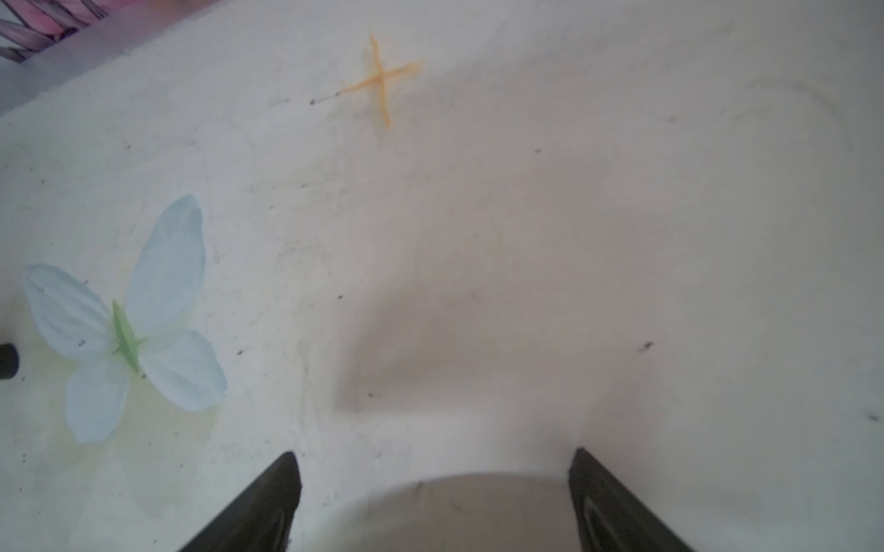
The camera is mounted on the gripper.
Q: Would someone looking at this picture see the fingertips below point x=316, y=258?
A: yes
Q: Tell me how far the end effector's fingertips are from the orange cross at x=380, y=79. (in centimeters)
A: 12.5
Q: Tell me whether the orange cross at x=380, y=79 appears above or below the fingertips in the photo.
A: above
